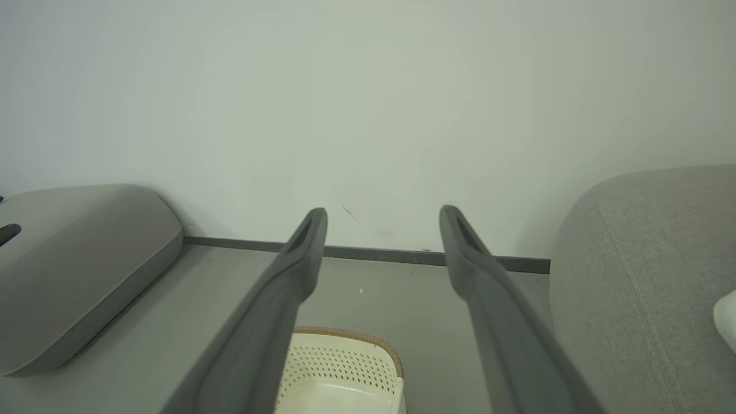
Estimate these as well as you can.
**What's the distance from my viewpoint to the point at (487, 163)?
A: 0.512 metres
B: 0.248 metres**
A

**what is distance of the basket at pixel (339, 368) to the camera
A: 0.526 metres
B: 0.328 metres
C: 0.204 metres**
A

**Report the depth value at the point at (678, 221).
A: 0.252 metres
B: 0.078 metres
C: 0.141 metres**
A

**Give me the range from the camera to the sofa at pixel (644, 276).
A: 0.630 metres
B: 0.384 metres
C: 0.143 metres
D: 0.234 metres**
D

**Estimate the real-world distance between the point at (531, 244) and the sofa at pixel (644, 276).
A: 0.676 metres
B: 0.197 metres
C: 0.365 metres**
C

**So how far is the point at (443, 29) from the basket at pixel (339, 368)?
A: 1.182 metres
B: 0.596 metres**
B

**Guess how far the point at (443, 29) is from the lens.
A: 0.288 metres
B: 0.142 metres
C: 0.202 metres
D: 0.411 metres**
D

**In this picture, how far from the camera is the point at (75, 125)?
A: 0.931 metres
B: 1.681 metres
C: 3.035 metres
D: 5.479 metres**
A

